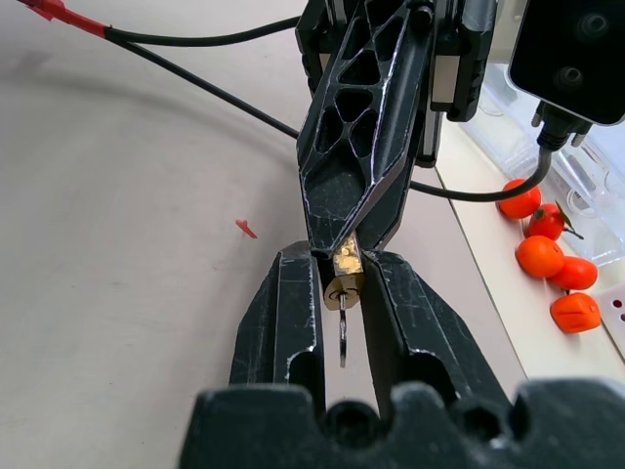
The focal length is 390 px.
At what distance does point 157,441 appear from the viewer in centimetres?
15.6

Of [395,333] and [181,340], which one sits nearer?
[395,333]

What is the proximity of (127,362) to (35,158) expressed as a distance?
10.8 centimetres

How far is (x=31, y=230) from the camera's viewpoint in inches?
6.62

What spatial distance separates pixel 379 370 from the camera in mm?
74

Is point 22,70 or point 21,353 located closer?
point 21,353

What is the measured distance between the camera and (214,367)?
18.2 centimetres

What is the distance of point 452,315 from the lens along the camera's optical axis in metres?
0.07

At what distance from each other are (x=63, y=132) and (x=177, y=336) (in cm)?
12.2

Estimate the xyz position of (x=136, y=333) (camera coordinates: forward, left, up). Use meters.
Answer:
(0.171, 0.078, -0.045)

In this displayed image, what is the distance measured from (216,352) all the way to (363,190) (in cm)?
12.8

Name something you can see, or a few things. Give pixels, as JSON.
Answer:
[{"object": "key", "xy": [343, 337]}]

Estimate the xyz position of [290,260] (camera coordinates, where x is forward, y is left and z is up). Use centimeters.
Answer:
(8.6, 0.4, -0.6)

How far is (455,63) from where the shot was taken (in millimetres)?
119

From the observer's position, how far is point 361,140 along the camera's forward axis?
0.327 ft

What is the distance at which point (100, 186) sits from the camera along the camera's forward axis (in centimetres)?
19.5

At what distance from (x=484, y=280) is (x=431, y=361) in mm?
308

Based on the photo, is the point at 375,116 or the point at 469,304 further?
the point at 469,304
